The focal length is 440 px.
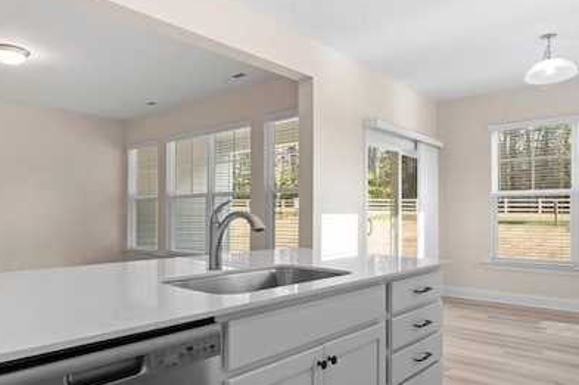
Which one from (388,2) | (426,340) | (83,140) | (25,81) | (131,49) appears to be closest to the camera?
(426,340)

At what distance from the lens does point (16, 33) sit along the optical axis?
12.0 ft

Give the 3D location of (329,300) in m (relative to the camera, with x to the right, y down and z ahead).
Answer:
(0.13, 0.38, 1.55)

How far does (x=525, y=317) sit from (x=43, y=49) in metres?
5.57

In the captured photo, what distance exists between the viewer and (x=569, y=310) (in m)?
5.29

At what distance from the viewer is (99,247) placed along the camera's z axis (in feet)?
22.6

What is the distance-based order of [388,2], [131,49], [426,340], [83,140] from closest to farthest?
[426,340] < [388,2] < [131,49] < [83,140]

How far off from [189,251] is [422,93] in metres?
3.80

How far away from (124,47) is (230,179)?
217 cm

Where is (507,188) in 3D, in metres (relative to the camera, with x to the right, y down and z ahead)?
(2.71, -0.04, 5.85)

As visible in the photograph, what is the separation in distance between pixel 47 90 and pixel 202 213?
253 cm

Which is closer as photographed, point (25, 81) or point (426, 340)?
point (426, 340)

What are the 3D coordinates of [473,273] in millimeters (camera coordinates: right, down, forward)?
(2363, 1063, 5971)

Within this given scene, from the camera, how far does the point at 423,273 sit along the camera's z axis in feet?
7.12

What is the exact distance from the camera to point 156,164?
6764mm

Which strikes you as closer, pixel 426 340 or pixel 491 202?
pixel 426 340

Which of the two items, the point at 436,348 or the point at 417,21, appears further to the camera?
the point at 417,21

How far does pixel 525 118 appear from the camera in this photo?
5.70m

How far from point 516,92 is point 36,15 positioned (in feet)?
17.4

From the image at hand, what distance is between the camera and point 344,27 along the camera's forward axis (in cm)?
380

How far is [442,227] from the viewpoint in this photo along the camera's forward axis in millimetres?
6273

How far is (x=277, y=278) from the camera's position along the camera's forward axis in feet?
6.99

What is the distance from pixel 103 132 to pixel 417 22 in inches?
204
